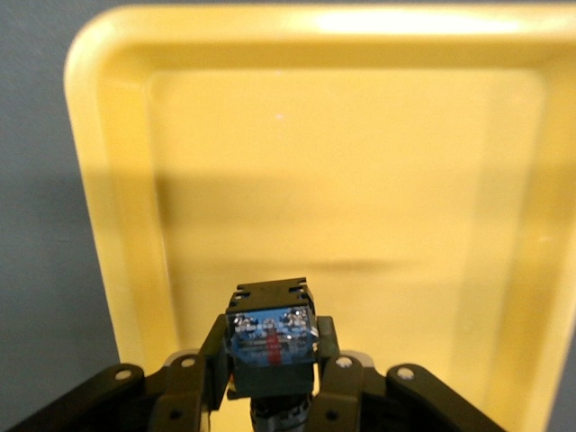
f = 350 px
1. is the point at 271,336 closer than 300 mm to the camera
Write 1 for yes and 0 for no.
1
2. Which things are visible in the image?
Yellow tray, black gripper, small dark-and-clear object, grey surface
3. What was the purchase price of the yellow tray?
The purchase price cannot be determined from the photo.
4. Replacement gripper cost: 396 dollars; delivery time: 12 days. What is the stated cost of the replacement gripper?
The stated cost of the replacement gripper is 396 dollars.
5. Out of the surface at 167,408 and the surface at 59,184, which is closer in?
The surface at 167,408
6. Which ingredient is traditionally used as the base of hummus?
Chickpeas
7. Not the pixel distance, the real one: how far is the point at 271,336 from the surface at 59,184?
160 mm
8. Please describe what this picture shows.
The picture shows an empty yellow tray on a dark grey surface, with a black robotic gripper holding a small block-shaped object that has a black top and a clear, bluish section with a red mark.
